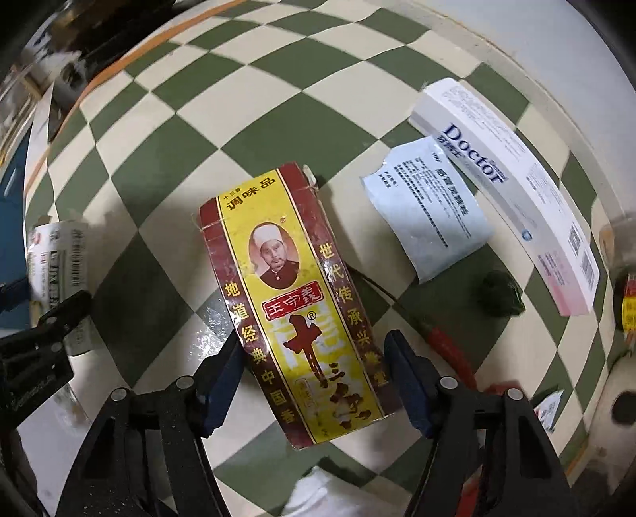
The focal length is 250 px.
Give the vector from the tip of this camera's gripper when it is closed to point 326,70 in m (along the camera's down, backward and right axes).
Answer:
(-0.183, -0.002, 0.005)

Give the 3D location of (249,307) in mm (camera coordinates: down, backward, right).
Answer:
(15, -108, -31)

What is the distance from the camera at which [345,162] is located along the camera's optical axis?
0.124 metres

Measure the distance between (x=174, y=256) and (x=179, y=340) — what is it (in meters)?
0.045

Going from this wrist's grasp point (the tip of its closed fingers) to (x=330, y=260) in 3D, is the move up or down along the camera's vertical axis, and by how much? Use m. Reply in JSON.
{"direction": "up", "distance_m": 0.042}

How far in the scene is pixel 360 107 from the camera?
0.413 ft

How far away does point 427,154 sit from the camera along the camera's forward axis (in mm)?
122

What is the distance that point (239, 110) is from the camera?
0.126m

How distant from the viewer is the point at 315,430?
0.330 ft

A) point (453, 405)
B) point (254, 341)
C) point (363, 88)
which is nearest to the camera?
point (453, 405)

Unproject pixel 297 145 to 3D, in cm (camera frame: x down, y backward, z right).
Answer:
(-7.2, -12.3, -1.2)

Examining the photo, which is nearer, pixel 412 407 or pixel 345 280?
pixel 412 407

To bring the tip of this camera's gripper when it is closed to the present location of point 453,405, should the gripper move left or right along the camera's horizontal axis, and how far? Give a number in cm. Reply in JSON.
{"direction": "right", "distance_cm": 4.4}

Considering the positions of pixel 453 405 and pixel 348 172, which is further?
pixel 348 172

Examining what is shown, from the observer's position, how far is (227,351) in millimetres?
97

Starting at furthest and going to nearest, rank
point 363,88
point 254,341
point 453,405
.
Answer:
1. point 363,88
2. point 254,341
3. point 453,405

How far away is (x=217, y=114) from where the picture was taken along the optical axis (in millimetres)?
126

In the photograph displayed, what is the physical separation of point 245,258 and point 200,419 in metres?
0.072

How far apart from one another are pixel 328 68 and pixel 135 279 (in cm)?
19.2

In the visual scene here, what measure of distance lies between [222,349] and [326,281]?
5.6cm

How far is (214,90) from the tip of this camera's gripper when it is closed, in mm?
188

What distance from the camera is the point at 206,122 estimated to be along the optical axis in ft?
0.410

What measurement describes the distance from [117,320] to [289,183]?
5.25 inches

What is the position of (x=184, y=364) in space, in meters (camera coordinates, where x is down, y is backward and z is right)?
(0.049, -0.110, -0.072)

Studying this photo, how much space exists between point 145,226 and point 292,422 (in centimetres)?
13.6

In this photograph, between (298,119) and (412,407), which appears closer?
(412,407)

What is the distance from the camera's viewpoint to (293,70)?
0.428 ft
